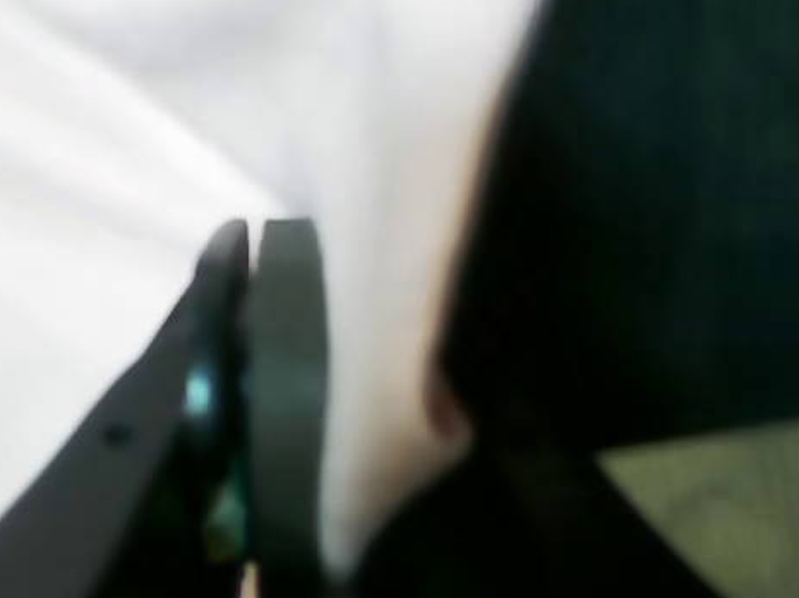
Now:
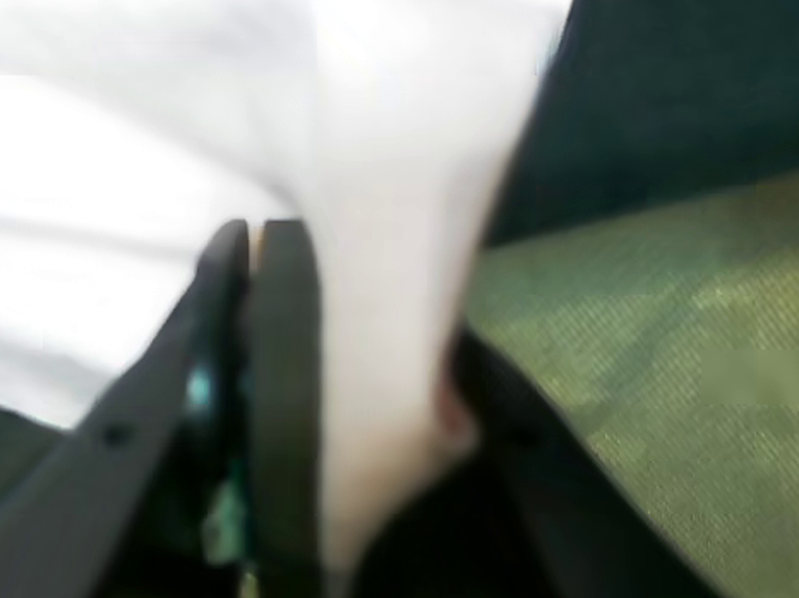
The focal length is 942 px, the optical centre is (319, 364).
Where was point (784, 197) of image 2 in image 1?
out of view
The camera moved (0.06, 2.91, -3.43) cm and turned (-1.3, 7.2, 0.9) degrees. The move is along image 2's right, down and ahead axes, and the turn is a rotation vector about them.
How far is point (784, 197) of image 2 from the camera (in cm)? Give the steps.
Match in image 1: out of view, so can't triangulate
Estimated depth ~ 93.6 cm
